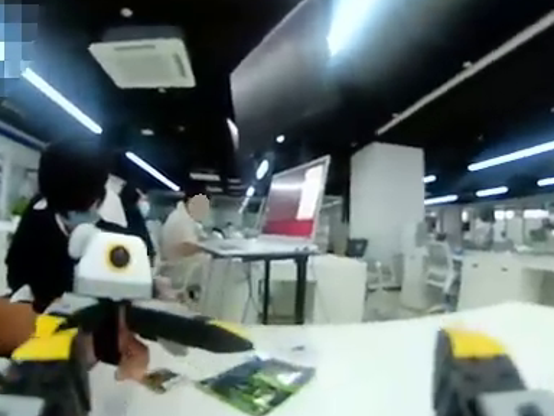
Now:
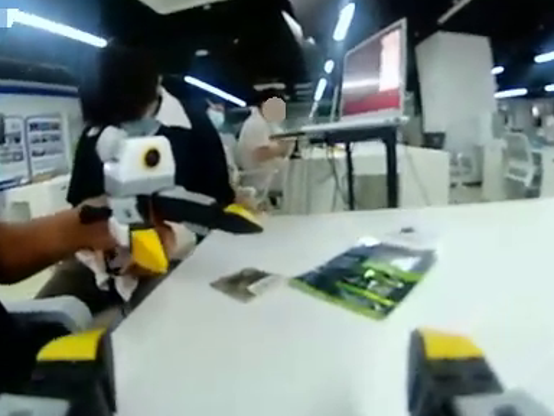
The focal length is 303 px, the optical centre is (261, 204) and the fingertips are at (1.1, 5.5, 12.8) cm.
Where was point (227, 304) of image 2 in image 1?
[146, 394]
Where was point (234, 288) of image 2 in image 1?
[151, 382]
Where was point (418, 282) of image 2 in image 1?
[295, 394]
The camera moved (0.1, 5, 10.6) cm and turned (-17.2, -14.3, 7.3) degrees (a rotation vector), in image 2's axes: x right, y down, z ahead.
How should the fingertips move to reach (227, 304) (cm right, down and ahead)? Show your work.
Same point in image 1: (146, 394)
Lens distortion: too large to triangulate
Depth by eye ≈ 28.9 cm
Right of the camera ≈ -3.4 cm
Down from the camera ≈ 9.9 cm
Offset = (right, down, depth) - fingertips = (-3.4, 9.9, 28.9) - (1.1, 5.5, 12.8) = (-4.5, 4.4, 16.1) cm
Between the fingers? no
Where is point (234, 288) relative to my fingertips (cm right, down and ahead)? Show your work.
Same point in image 1: (151, 382)
Lens distortion: too large to triangulate
Depth by eye ≈ 32.2 cm
Right of the camera ≈ -2.9 cm
Down from the camera ≈ 9.2 cm
Offset = (right, down, depth) - fingertips = (-2.9, 9.2, 32.2) - (1.1, 5.5, 12.8) = (-4.0, 3.7, 19.4) cm
Between the fingers? no
